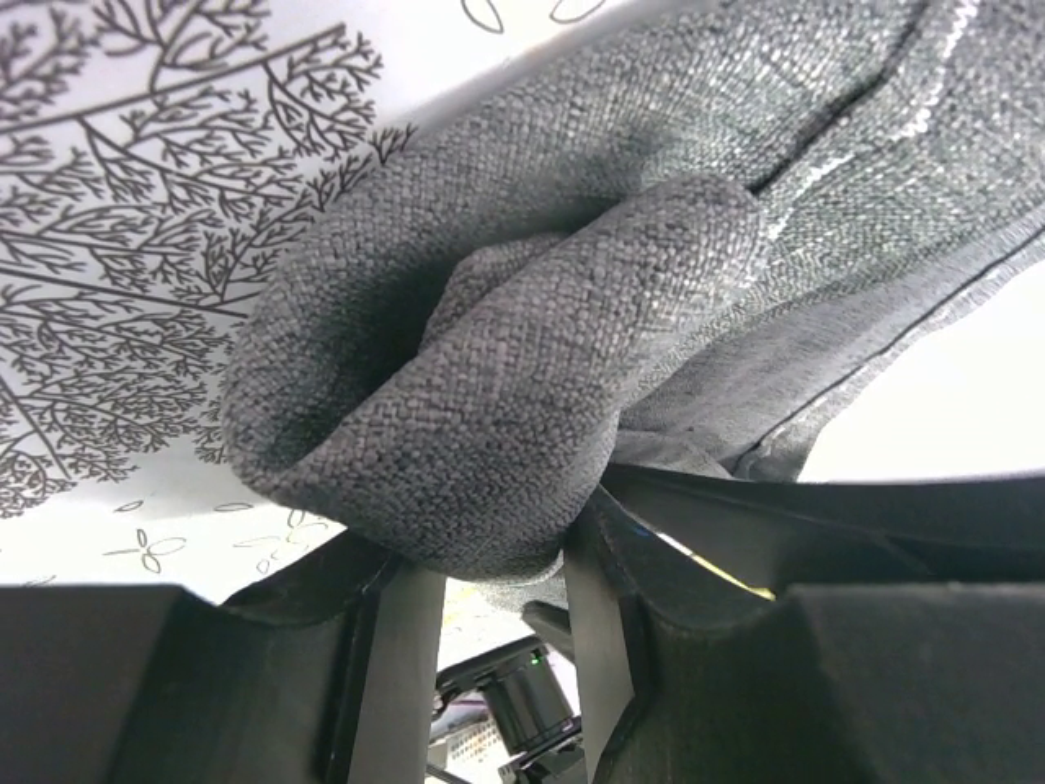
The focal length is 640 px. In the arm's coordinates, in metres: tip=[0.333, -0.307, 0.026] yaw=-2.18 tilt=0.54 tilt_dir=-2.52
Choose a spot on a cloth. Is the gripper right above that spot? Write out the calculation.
Cloth: pixel (670, 240)
Spot straight below the gripper: (486, 447)
Offset right in the image ≈ 0.019 m
Offset up in the image ≈ 0.078 m
Image right, in the arm's axes = (cos(yaw), sin(yaw)) = (cos(-2.18), sin(-2.18)) = (-0.572, -0.820)
Image up, in the arm's axes = (-sin(yaw), cos(yaw)) = (0.820, -0.572)
Move = offset right · image right + offset up · image up = 0.019 · (-0.572, -0.820) + 0.078 · (0.820, -0.572) = (0.053, -0.060) m
New position = tip + move = (0.333, -0.307) + (0.053, -0.060) = (0.386, -0.367) m
Length of the move = √(0.053² + (-0.060)²) = 0.080 m
Lined up (within 0.02 m)? 0.080 ≥ 0.02, so no
